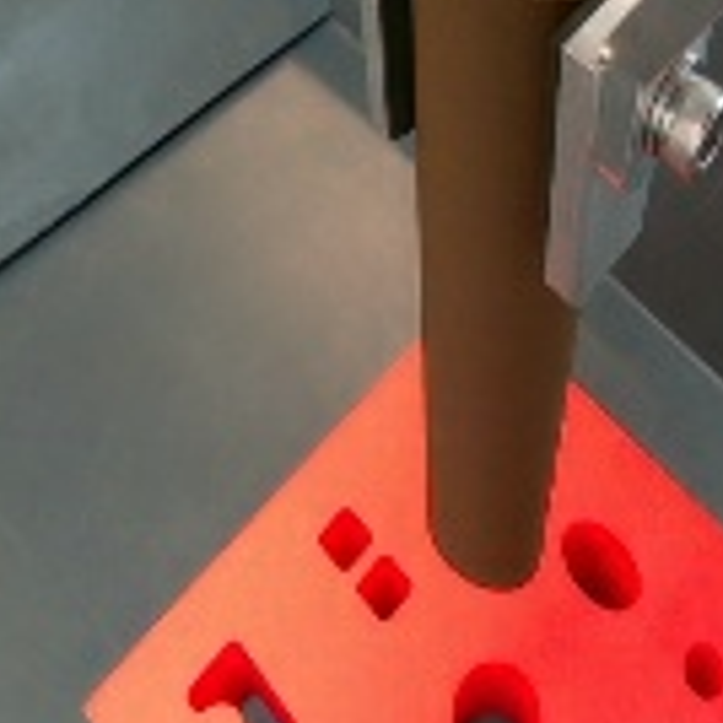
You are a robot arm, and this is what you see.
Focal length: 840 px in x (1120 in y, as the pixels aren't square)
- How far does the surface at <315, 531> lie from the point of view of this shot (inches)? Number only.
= 14.7
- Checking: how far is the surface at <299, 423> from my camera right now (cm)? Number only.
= 45.9
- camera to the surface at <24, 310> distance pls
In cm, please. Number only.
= 50.5
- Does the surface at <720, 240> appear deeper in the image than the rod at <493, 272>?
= yes
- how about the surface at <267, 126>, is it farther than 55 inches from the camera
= no
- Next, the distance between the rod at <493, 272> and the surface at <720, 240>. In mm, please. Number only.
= 311
